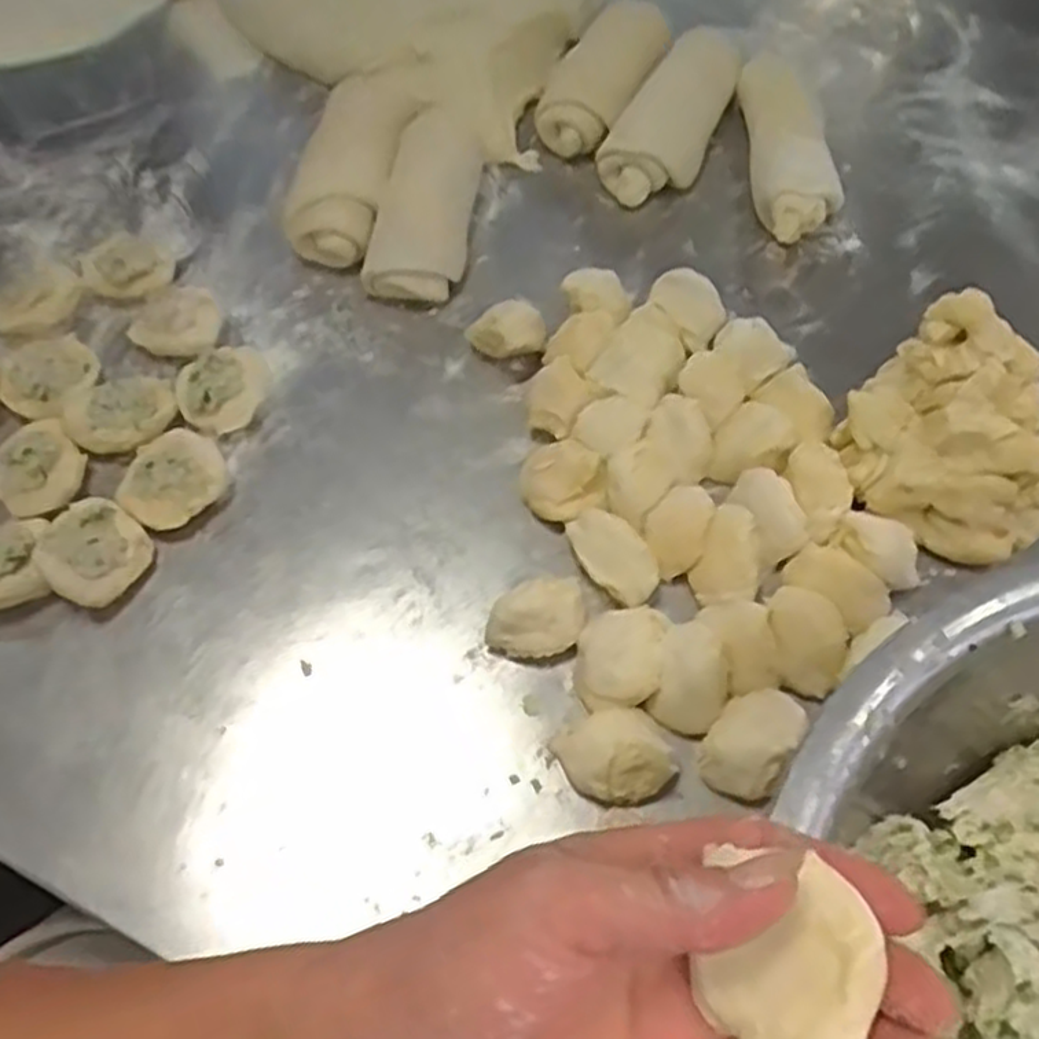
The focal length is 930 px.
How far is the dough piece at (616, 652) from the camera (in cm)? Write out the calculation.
Edge pixels: (621, 609), (621, 706)
Actual span ≈ 4.8 cm
Span in the image = 706 − 609 = 97 px
Depth = focal length × actual span / span in the image = 930 × 4.8 / 97 = 46.0 cm
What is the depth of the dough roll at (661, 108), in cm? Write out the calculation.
Edge pixels: (732, 40), (617, 200)
Actual span ≈ 13.9 cm
Span in the image = √((732 − 617)² + (200 − 40)²) = 197 px
Depth = focal length × actual span / span in the image = 930 × 13.9 / 197 = 65.6 cm
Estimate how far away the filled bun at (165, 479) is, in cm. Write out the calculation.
Edge pixels: (128, 512), (216, 445)
Actual span ≈ 6.3 cm
Span in the image = √((216 − 128)² + (512 − 445)²) = 111 px
Depth = focal length × actual span / span in the image = 930 × 6.3 / 111 = 52.8 cm
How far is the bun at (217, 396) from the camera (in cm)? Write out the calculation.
Edge pixels: (174, 387), (270, 387)
Actual span ≈ 5.8 cm
Span in the image = 270 − 174 = 96 px
Depth = focal length × actual span / span in the image = 930 × 5.8 / 96 = 56.2 cm
